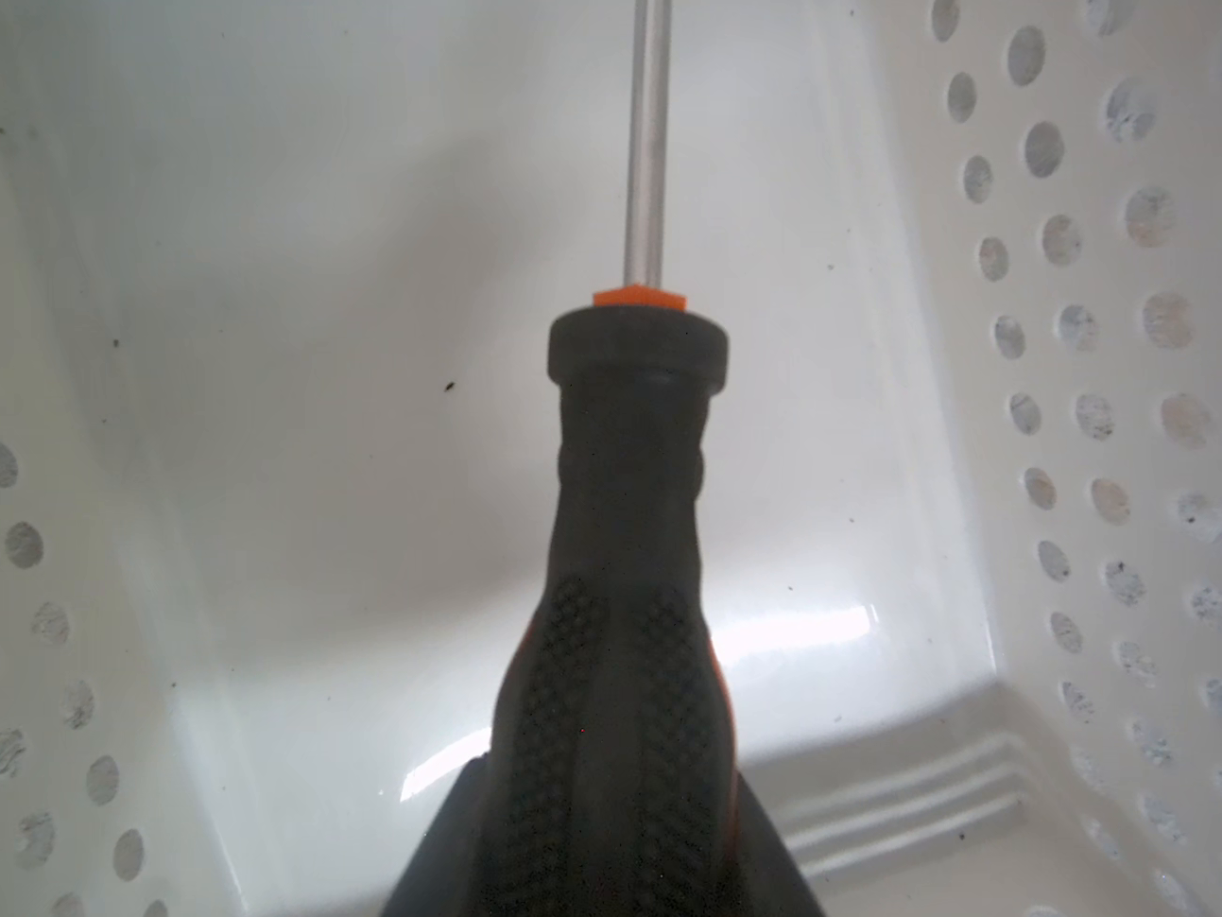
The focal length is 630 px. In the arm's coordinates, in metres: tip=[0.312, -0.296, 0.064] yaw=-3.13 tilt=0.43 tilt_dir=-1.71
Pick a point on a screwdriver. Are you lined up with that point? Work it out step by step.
Screwdriver: at (603, 842)
Spot straight below the gripper: (597, 773)
Error right in the picture ≈ -0.001 m
Error up in the picture ≈ 0.007 m, after correcting for the viewing angle (in raw pixels, the point is below the landing spot)
Picture right, in the arm's axes = (cos(yaw), sin(yaw)) = (cos(-3.13), sin(-3.13)) = (-1.000, -0.012)
Picture up, in the arm's axes = (-sin(yaw), cos(yaw)) = (0.012, -1.000)
Move = error right · picture right + error up · picture up = -0.001 · (-1.000, -0.012) + 0.007 · (0.012, -1.000) = (0.001, -0.007) m
Goal = tip + move = (0.312, -0.296) + (0.001, -0.007) = (0.313, -0.303) m
Length of the move = √(0.001² + (-0.007)²) = 0.007 m
Lined up (within 0.02 m)? 0.007 < 0.02, so yes
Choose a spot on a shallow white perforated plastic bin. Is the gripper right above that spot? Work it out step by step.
Shallow white perforated plastic bin: at (168, 133)
Spot straight below the gripper: (597, 773)
Error right in the picture ≈ -0.085 m
Error up in the picture ≈ 0.102 m
Picture right, in the arm's axes = (cos(yaw), sin(yaw)) = (cos(-3.13), sin(-3.13)) = (-1.000, -0.012)
Picture up, in the arm's axes = (-sin(yaw), cos(yaw)) = (0.012, -1.000)
Move = error right · picture right + error up · picture up = -0.085 · (-1.000, -0.012) + 0.102 · (0.012, -1.000) = (0.086, -0.101) m
Goal = tip + move = (0.312, -0.296) + (0.086, -0.101) = (0.398, -0.397) m
Length of the move = √(0.086² + (-0.101)²) = 0.133 m
Lined up (within 0.02 m)? 0.133 ≥ 0.02, so no
